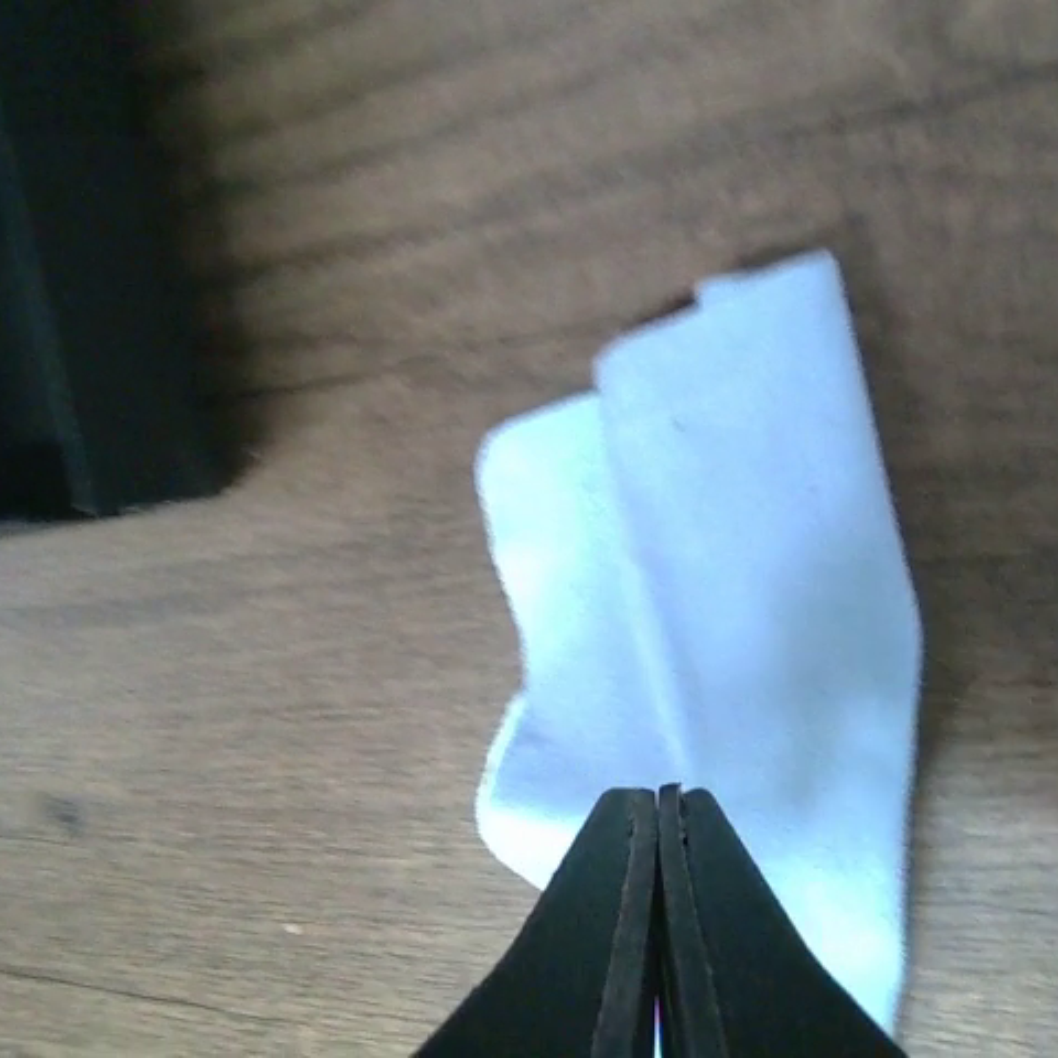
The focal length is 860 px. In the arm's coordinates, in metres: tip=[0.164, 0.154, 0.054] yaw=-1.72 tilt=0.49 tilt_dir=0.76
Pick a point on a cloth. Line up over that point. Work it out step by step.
Cloth: at (697, 552)
Going straight down, the gripper lands at: (744, 733)
Error right in the picture ~ -0.007 m
Error up in the picture ~ 0.027 m
Picture right, in the arm's axes = (cos(yaw), sin(yaw)) = (cos(-1.72), sin(-1.72)) = (-0.149, -0.989)
Picture up, in the arm's axes = (-sin(yaw), cos(yaw)) = (0.989, -0.149)
Move = error right * picture right + error up * picture up = -0.007 * (-0.149, -0.989) + 0.027 * (0.989, -0.149) = (0.028, 0.003) m
Goal = tip + move = (0.164, 0.154) + (0.028, 0.003) = (0.192, 0.157) m
Distance to move = sqrt(0.028**2 + 0.003**2) = 0.028 m
Lined up before the move (within 0.02 m)? 0.028 >= 0.02, so no
